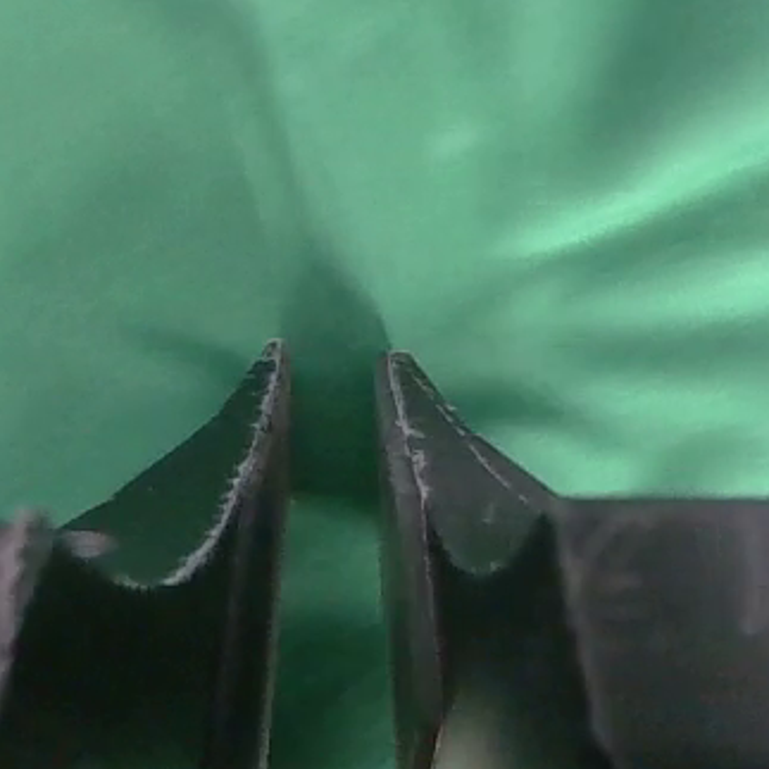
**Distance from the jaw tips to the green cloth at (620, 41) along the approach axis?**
Close to 2.9 centimetres.

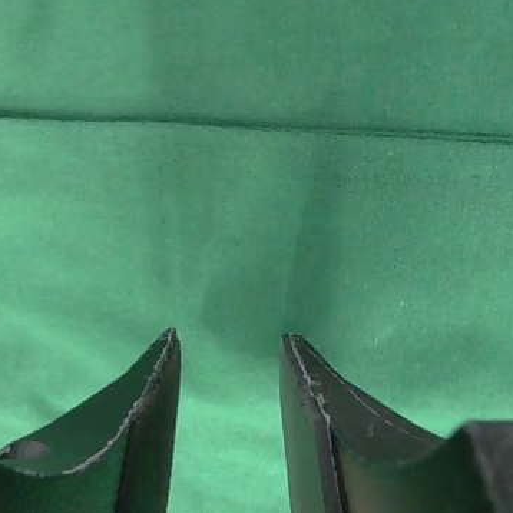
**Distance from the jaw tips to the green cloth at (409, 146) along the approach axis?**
Close to 2.4 centimetres.

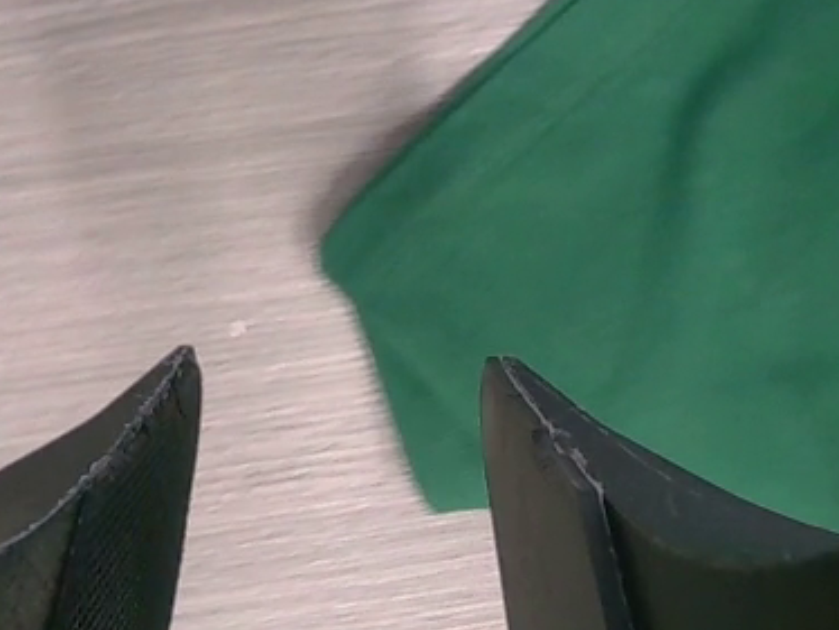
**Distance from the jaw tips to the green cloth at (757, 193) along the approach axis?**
Close to 10.7 centimetres.

